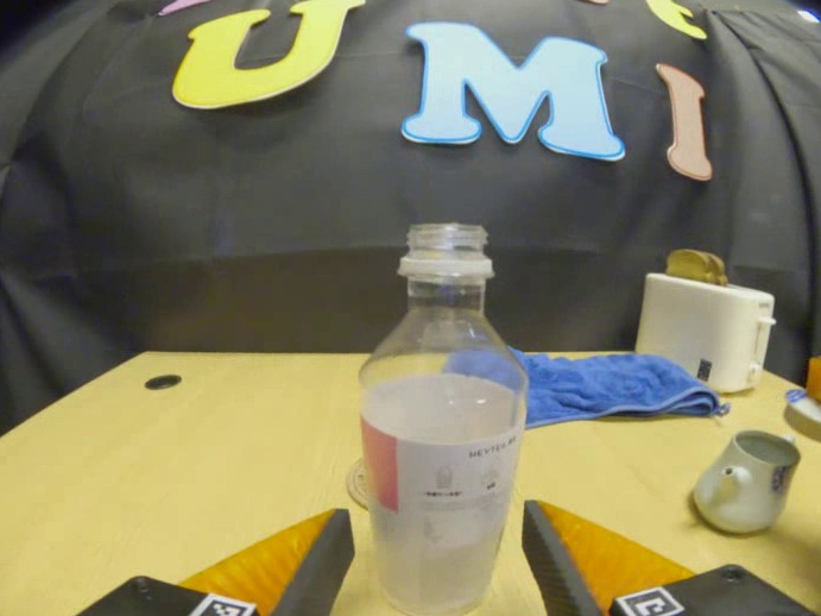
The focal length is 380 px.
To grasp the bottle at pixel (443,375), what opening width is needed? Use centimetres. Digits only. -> 5.4
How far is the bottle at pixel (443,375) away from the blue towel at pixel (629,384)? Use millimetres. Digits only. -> 407
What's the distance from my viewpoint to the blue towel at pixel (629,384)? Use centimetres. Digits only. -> 43.2
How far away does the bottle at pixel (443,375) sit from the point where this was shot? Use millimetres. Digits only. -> 114
